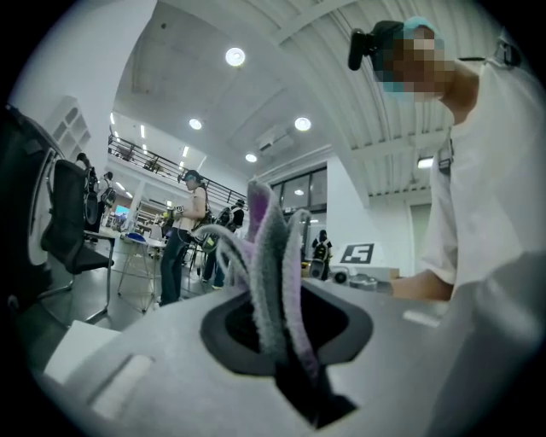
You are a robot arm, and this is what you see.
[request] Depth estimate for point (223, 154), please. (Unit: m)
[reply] It's 5.79 meters away.
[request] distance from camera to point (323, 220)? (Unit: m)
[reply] Approximately 4.49 meters.
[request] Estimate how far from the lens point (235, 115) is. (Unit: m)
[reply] I'd say 4.26 meters.
